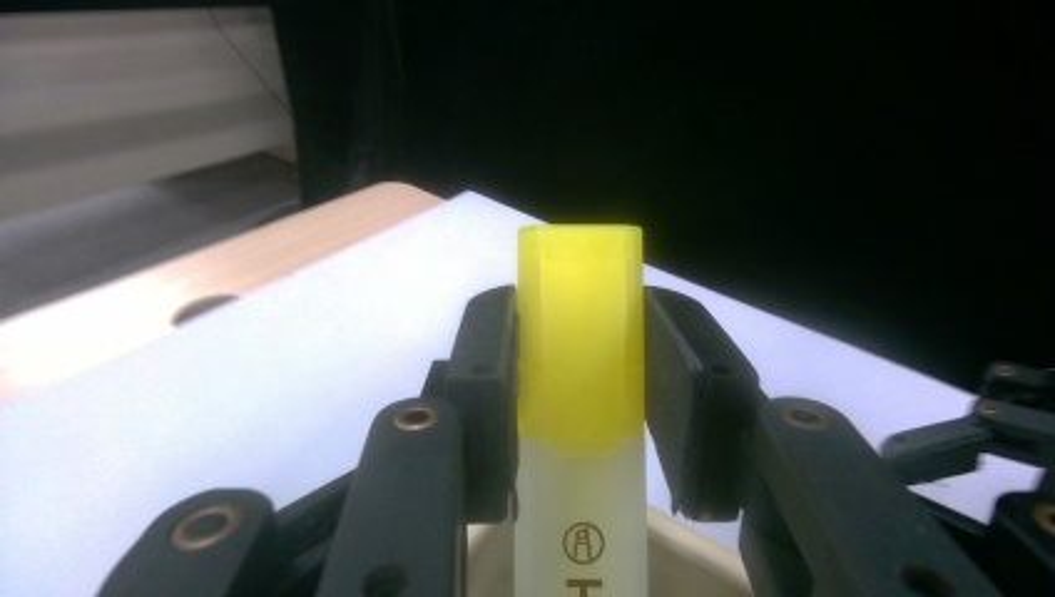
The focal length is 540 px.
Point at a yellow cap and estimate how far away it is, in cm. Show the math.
Pixel: (580, 292)
Edges: (580, 227), (580, 453)
Size in pixels = 453 − 227 = 226 px
Actual size ≈ 3.6 cm
Depth = focal length × actual size ÷ size in pixels = 540 × 3.6 ÷ 226 = 8.6 cm
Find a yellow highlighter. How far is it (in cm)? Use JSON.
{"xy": [580, 546], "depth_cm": 8.2}
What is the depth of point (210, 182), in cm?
176.9
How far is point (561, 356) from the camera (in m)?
0.086
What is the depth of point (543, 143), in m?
0.958
